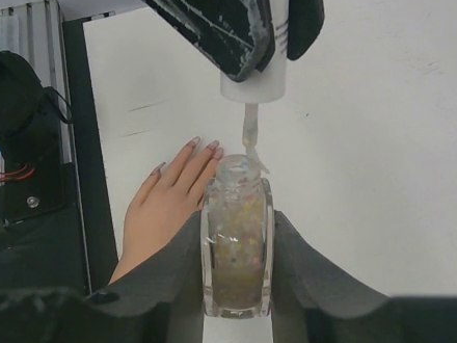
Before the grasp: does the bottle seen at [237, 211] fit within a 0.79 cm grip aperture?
No

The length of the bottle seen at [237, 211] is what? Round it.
My estimate is 5 cm.

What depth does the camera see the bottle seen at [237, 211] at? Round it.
Roughly 11 cm from the viewpoint.

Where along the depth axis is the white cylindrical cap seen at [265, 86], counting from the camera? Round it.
9 cm from the camera.

